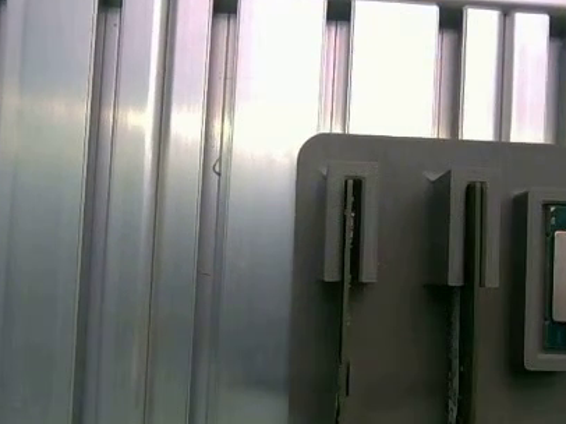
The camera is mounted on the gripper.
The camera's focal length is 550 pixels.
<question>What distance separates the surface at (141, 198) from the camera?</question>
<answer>19.2 centimetres.</answer>
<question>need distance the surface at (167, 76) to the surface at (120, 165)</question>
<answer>3.5 centimetres.</answer>
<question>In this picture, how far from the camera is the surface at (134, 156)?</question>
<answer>19.4 centimetres.</answer>
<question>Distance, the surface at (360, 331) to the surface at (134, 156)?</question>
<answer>9.7 centimetres.</answer>
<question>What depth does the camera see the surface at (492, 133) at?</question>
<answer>19.3 centimetres.</answer>
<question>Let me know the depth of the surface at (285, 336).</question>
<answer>18.2 centimetres.</answer>
